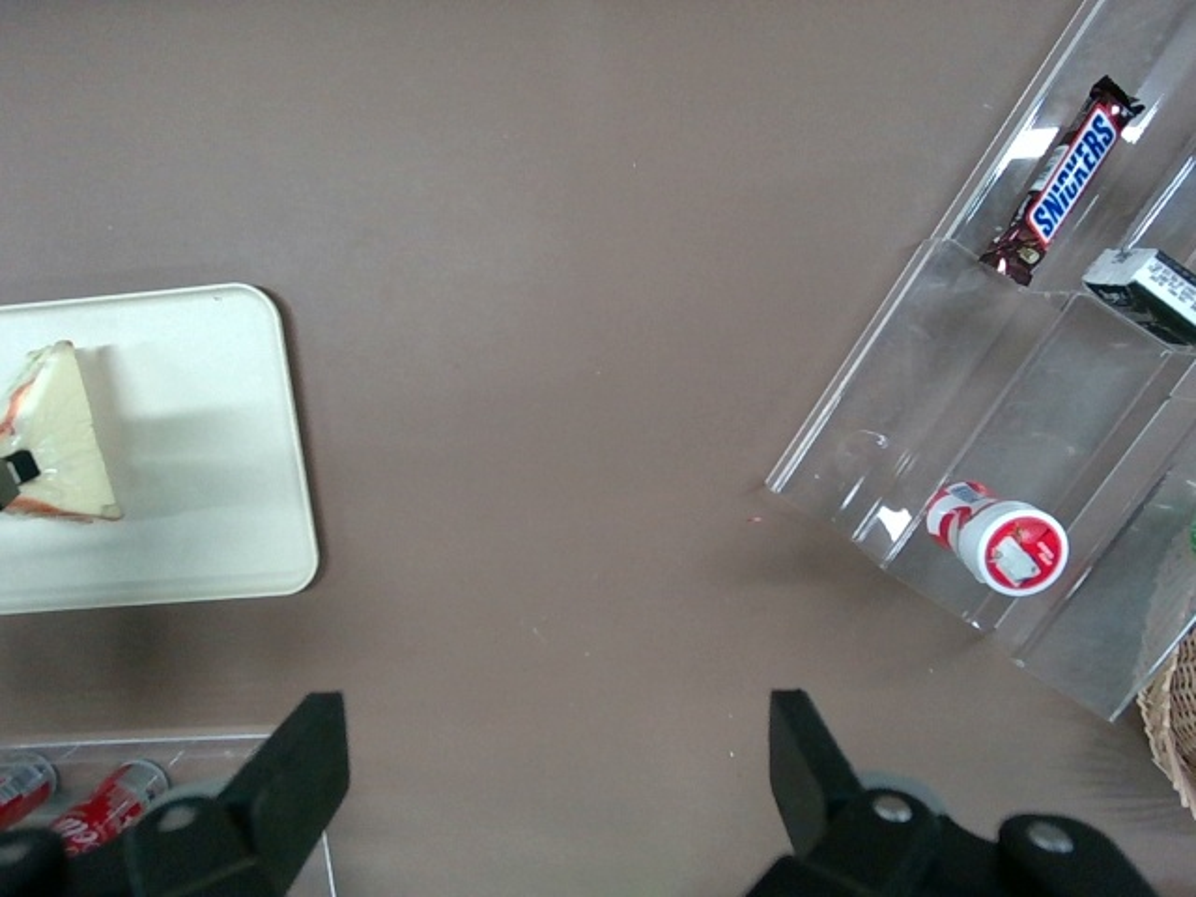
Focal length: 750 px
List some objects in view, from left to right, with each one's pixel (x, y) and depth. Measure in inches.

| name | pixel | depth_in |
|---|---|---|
| white rectangular plate | [189, 391] | 24.2 |
| red and white bottle | [1013, 548] | 16.0 |

